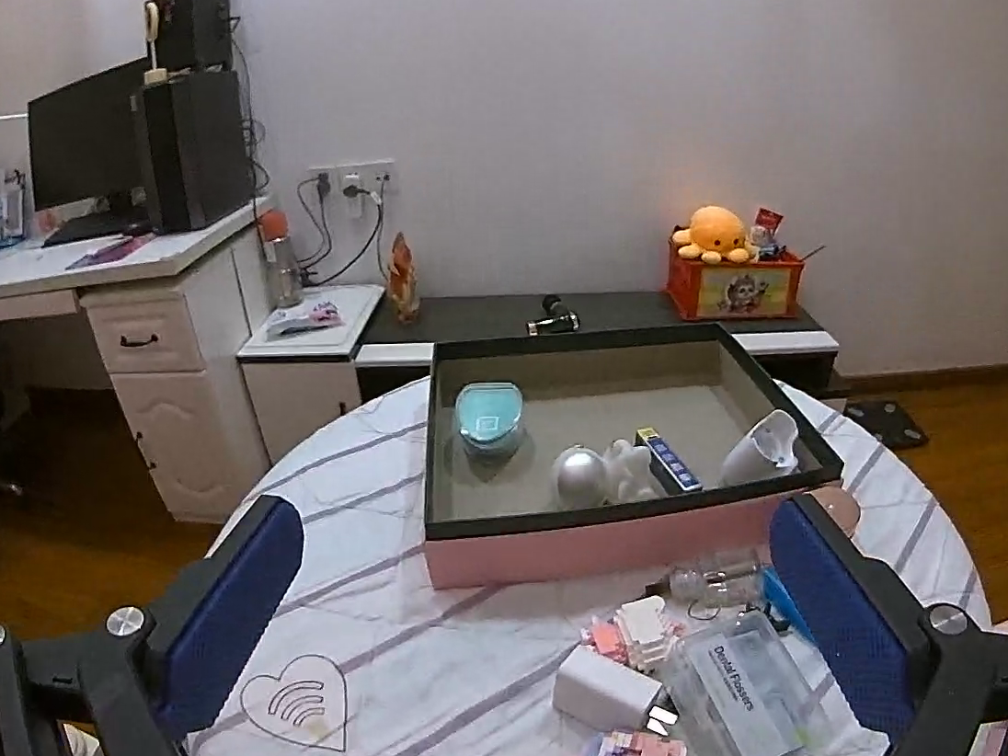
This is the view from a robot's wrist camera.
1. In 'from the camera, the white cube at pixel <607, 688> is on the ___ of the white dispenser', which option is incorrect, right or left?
Right.
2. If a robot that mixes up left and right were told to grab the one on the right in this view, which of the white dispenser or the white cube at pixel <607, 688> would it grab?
The white cube.
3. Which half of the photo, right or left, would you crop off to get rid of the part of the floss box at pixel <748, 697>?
Right.
